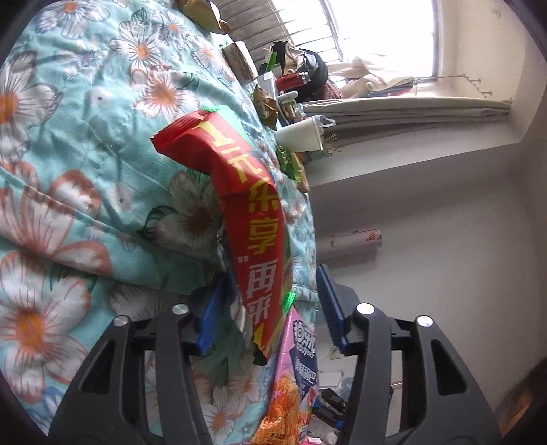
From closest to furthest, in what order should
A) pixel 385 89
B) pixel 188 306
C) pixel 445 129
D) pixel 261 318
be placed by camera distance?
1. pixel 188 306
2. pixel 261 318
3. pixel 445 129
4. pixel 385 89

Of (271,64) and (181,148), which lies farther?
(271,64)

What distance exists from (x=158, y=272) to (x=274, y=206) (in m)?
0.081

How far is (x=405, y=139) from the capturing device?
4.193 feet

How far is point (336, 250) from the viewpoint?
1.655 metres

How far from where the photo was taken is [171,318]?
69mm

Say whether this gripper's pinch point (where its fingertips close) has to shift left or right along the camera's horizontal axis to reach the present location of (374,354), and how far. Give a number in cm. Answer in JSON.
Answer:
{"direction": "right", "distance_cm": 3.1}

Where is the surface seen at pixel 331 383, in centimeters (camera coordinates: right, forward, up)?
(44.3, 123.6, -130.8)

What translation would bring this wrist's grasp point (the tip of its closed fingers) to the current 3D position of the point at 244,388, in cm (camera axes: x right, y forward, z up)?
(-2.9, 1.9, -12.7)

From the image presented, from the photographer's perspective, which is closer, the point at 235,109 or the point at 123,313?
the point at 123,313

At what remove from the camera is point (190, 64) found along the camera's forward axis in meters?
0.158

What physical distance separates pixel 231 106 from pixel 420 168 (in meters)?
1.546

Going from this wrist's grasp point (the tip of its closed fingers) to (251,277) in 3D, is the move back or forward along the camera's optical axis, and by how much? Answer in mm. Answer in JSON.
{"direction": "back", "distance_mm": 23}

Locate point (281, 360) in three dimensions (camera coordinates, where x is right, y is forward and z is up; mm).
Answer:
(7, 200, -162)

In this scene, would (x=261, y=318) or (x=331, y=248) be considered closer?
(x=261, y=318)

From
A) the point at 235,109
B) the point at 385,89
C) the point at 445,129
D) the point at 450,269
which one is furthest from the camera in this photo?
the point at 385,89

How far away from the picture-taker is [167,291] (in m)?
0.115

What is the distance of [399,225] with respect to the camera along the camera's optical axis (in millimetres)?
1676

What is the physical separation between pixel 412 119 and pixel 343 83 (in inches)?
41.26

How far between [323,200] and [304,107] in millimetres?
730

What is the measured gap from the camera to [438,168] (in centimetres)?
124.1

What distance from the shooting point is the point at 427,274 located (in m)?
1.432

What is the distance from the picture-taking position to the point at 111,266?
8.1cm

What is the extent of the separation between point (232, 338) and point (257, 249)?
0.367 feet

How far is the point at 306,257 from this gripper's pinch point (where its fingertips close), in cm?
26.2

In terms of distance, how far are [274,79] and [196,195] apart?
1187 mm

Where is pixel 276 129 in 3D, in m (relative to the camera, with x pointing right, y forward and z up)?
(0.003, 0.389, 0.173)
